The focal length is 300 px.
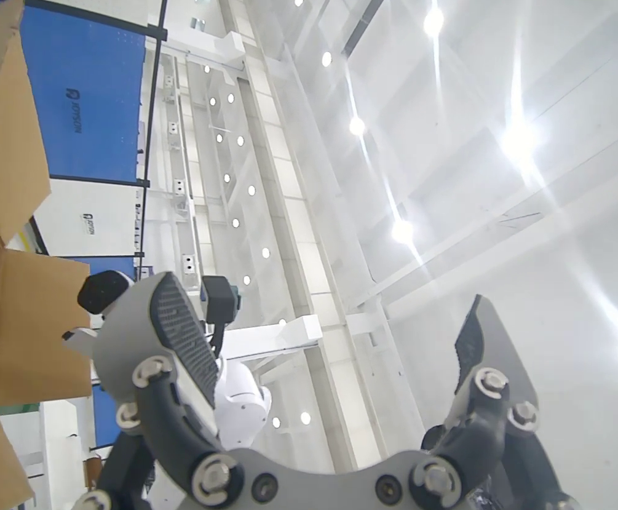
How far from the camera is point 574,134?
2330 mm

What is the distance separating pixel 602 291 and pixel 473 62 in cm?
249.1

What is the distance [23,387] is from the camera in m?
0.381

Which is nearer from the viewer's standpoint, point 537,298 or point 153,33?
point 153,33

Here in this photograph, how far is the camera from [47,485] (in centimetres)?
115.8

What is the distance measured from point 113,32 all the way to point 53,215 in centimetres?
203.9

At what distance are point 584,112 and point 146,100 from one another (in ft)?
11.767

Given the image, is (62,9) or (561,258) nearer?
(62,9)

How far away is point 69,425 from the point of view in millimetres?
1499

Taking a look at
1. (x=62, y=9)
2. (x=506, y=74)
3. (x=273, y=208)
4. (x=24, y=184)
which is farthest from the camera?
(x=273, y=208)

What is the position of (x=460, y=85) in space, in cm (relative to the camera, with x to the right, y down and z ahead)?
(158.7, -179.6, 310.5)

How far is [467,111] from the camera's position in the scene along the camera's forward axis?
10.044ft

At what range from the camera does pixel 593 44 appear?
2106 mm

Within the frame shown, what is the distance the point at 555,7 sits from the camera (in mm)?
2267

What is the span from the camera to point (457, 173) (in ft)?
10.607

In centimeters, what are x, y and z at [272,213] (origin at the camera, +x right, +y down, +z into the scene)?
(-65.9, -74.2, 546.2)

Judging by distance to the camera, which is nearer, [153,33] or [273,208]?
[153,33]

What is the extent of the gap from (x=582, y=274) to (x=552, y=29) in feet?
6.867

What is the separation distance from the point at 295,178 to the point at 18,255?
494.2cm

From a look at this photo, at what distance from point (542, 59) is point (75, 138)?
3951mm

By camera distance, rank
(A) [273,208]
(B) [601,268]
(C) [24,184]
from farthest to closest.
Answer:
(A) [273,208] > (B) [601,268] > (C) [24,184]

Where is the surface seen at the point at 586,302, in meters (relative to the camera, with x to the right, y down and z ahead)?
(2.355, 0.397, 2.257)

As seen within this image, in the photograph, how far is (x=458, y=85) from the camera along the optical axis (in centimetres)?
311.8
